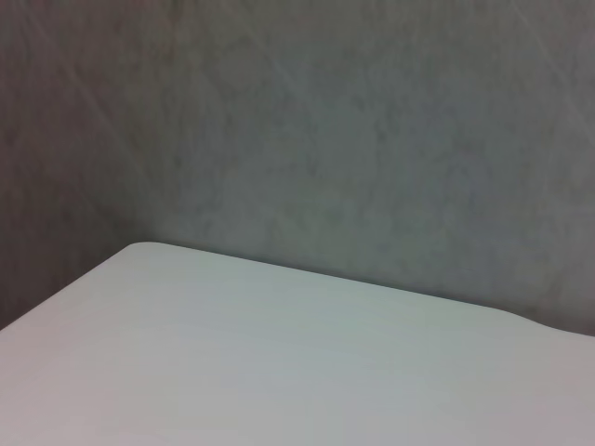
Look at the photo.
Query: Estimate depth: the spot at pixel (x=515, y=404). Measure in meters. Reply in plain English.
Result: Measured from the camera, the spot at pixel (x=515, y=404) is 0.391 m away.
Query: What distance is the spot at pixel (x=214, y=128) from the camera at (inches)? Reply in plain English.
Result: Seen from the camera, the spot at pixel (x=214, y=128) lies at a depth of 21.3 in.
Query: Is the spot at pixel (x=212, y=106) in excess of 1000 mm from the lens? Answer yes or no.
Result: no
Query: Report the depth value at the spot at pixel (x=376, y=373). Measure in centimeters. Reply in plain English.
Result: The distance from the camera to the spot at pixel (x=376, y=373) is 40.2 cm.
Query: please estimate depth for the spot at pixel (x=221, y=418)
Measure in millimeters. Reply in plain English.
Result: The spot at pixel (x=221, y=418) appears at a camera distance of 330 mm.
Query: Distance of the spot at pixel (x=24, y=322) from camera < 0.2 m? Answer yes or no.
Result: no
